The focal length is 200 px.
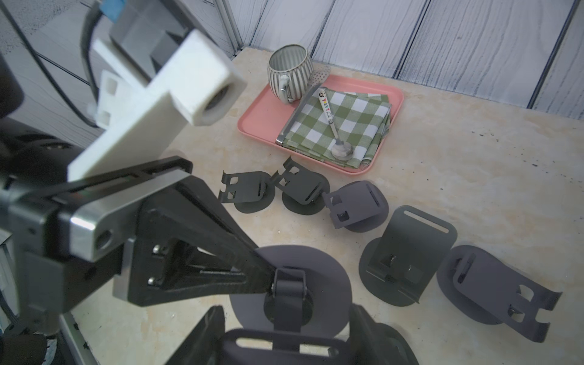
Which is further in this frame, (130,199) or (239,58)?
(239,58)

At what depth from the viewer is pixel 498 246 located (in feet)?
0.890

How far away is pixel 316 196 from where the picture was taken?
33.7 cm

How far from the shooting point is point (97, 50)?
9.1 centimetres

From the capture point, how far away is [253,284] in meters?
0.122

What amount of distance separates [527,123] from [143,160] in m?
0.539

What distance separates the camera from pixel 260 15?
0.556 metres

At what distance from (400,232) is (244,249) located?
0.593 ft

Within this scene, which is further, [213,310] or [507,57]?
[507,57]

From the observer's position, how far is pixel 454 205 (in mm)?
305

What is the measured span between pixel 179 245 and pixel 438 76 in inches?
21.08

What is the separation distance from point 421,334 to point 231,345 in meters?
0.269

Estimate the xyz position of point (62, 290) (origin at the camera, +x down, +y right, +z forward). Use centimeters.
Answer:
(3.7, -9.3, 8.4)

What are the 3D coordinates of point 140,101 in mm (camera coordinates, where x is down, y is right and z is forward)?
(-36, -62, 86)

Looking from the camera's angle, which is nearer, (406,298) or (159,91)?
(159,91)

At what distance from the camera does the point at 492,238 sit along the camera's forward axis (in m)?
0.276

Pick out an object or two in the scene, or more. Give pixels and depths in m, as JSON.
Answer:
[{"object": "stand", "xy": [315, 265], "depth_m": 0.125}]

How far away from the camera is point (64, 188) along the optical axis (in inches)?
3.35
